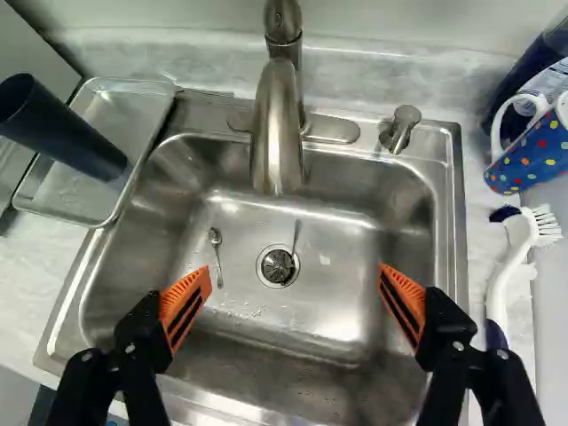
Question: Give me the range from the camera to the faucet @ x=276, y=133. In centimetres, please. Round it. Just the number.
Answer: 17

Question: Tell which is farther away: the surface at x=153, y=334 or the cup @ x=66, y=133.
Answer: cup @ x=66, y=133

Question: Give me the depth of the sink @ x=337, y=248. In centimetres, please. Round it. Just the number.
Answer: 52

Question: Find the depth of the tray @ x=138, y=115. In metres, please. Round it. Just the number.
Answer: 0.45

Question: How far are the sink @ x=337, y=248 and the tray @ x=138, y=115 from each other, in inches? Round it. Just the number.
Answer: 21

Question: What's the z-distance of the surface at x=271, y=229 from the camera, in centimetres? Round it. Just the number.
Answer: 56

